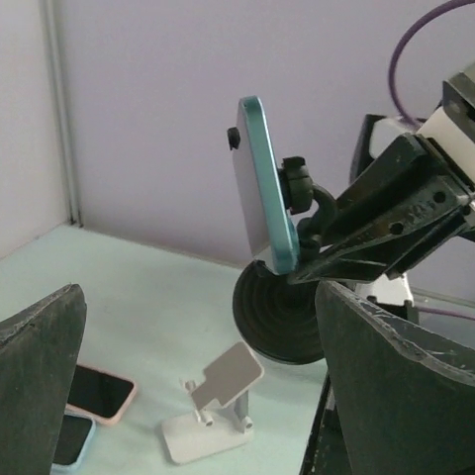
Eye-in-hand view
In this picture, the black round-base phone stand @ (274,309) is left of the gripper or right?
[1] right
[2] left
=> 1
If the end effector travels 16 cm straight along where it's pointed, does it stop short of the black round-base phone stand @ (274,309)?
[1] Yes
[2] No
=> 2
